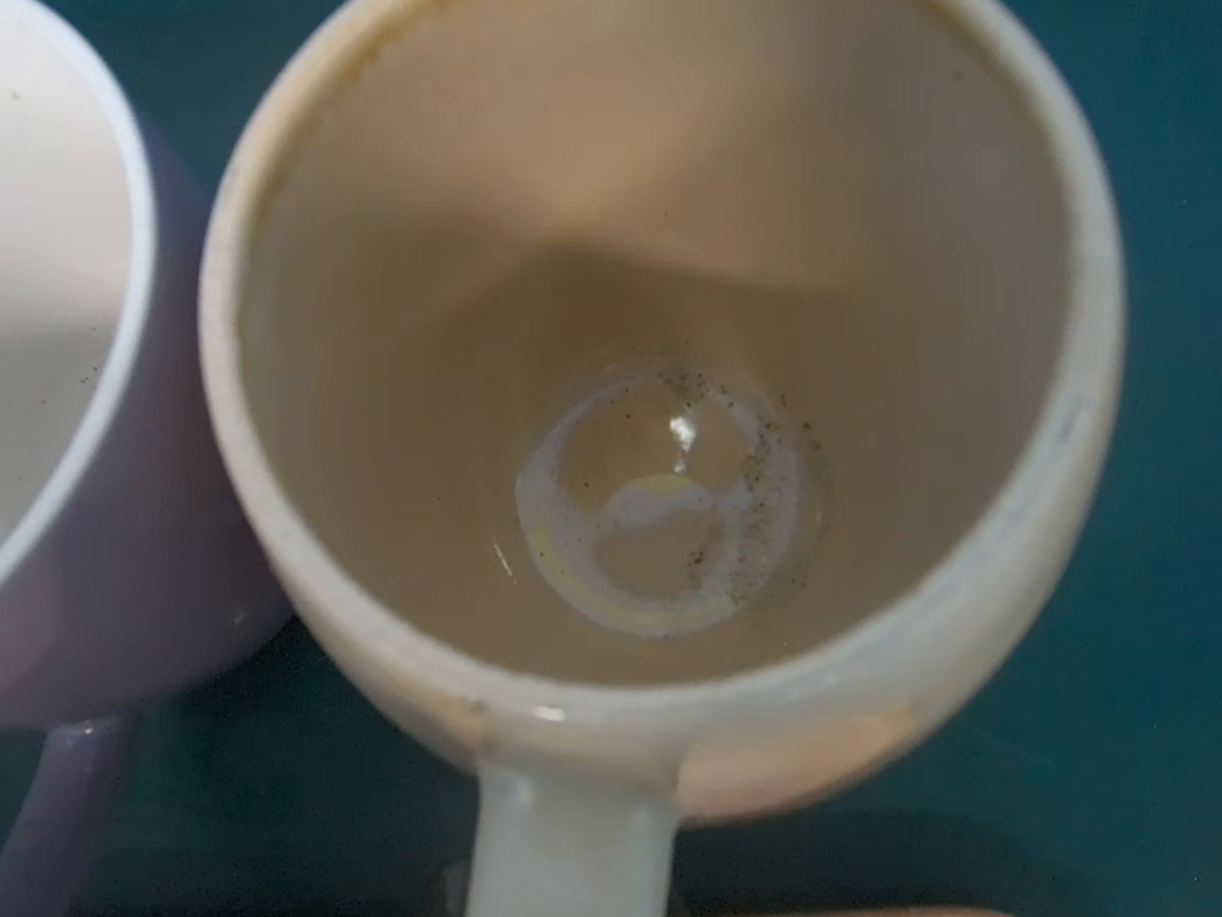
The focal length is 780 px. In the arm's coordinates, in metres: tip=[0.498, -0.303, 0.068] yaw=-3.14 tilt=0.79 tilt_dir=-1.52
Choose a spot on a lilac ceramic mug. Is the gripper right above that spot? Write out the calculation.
Lilac ceramic mug: at (147, 511)
Where the gripper would land: (535, 868)
Offset right in the picture: about -0.044 m
Offset up in the picture: about 0.037 m
Picture right, in the arm's axes = (cos(yaw), sin(yaw)) = (cos(-3.14), sin(-3.14)) = (-1.000, -0.002)
Picture up, in the arm's axes = (-sin(yaw), cos(yaw)) = (0.002, -1.000)
Move = offset right * picture right + offset up * picture up = -0.044 * (-1.000, -0.002) + 0.037 * (0.002, -1.000) = (0.044, -0.037) m
Goal = tip + move = (0.498, -0.303) + (0.044, -0.037) = (0.542, -0.340) m
Distance to move = sqrt(0.044^2 + (-0.037)^2) = 0.057 m
Lined up (within 0.02 m)? 0.057 >= 0.02, so no
